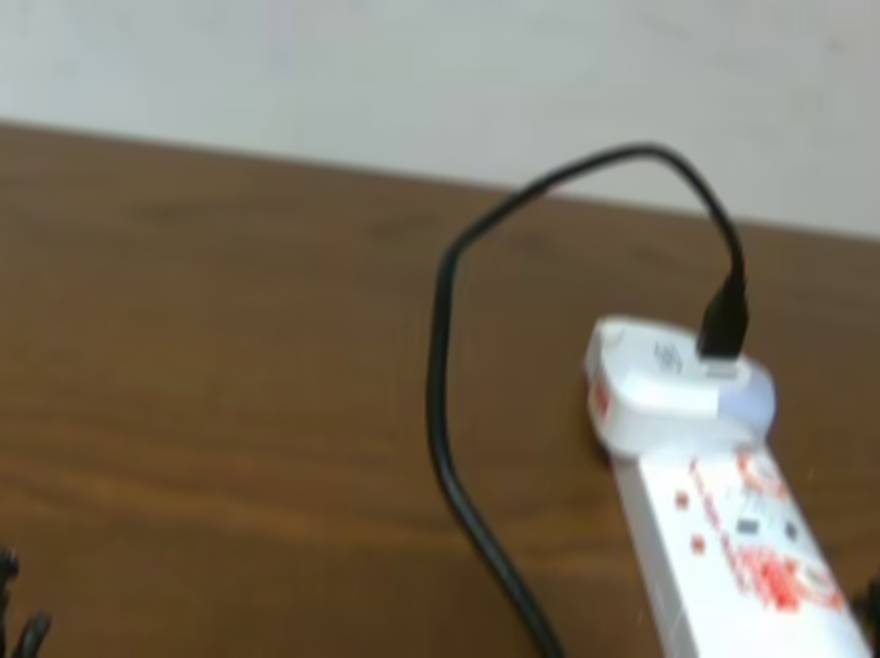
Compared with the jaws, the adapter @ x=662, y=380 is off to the right.
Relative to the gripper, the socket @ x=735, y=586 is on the right.
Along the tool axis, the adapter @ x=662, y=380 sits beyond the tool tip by 22.5 cm.
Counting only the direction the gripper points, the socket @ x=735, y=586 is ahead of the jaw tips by 15.2 cm.
